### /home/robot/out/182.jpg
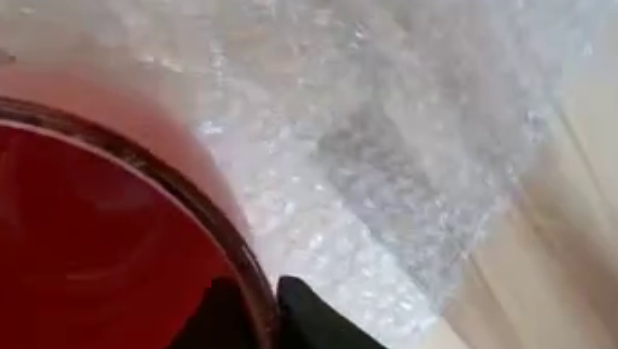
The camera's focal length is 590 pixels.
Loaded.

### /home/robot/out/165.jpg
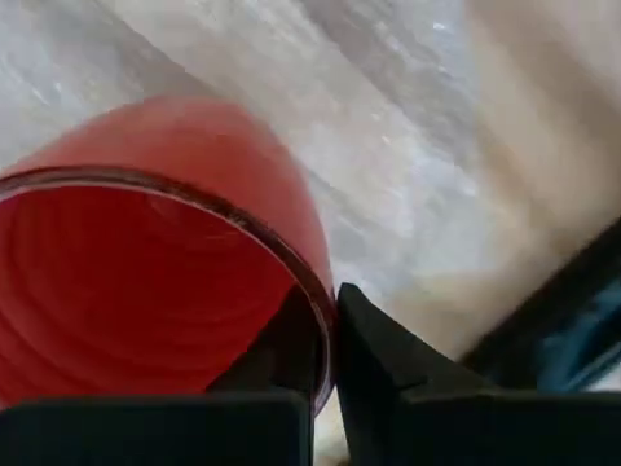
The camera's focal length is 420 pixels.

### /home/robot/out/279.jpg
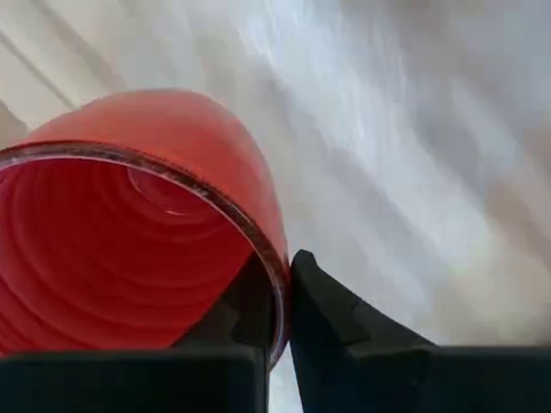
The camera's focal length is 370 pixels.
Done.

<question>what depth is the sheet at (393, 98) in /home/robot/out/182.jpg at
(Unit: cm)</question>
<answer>approximately 22.3 cm</answer>
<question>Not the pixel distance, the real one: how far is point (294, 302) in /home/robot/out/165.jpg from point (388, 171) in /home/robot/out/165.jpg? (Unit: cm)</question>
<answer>approximately 13.1 cm</answer>
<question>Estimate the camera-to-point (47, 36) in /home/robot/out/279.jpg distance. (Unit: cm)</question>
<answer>approximately 27.7 cm</answer>
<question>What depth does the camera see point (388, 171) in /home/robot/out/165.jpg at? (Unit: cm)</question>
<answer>approximately 20.6 cm</answer>
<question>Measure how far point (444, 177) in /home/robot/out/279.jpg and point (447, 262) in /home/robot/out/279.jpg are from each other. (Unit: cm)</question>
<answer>approximately 7.0 cm</answer>
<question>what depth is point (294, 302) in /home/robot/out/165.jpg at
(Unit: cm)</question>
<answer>approximately 9.0 cm</answer>
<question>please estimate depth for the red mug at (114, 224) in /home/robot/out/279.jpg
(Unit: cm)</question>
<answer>approximately 14.2 cm</answer>
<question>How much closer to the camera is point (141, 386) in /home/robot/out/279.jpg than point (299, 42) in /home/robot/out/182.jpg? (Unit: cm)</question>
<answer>16.9 cm</answer>
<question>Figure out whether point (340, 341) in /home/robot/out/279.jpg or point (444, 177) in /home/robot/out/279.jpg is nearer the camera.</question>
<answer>point (340, 341) in /home/robot/out/279.jpg</answer>
